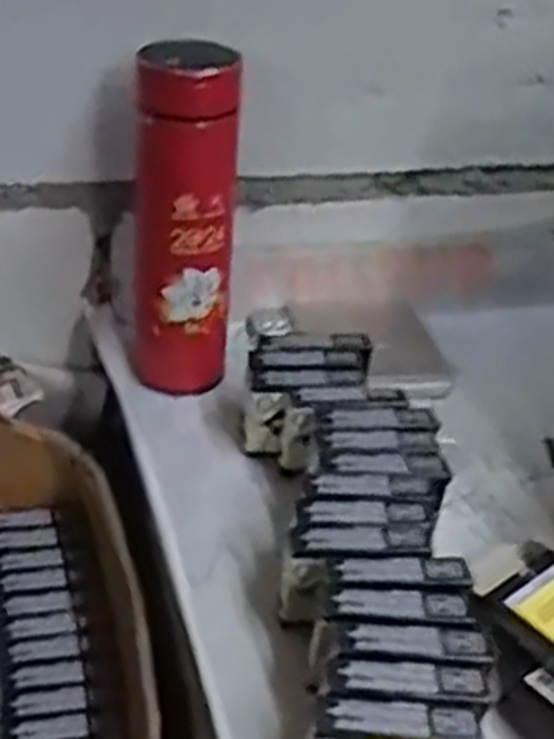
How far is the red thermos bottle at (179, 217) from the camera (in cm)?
67.4
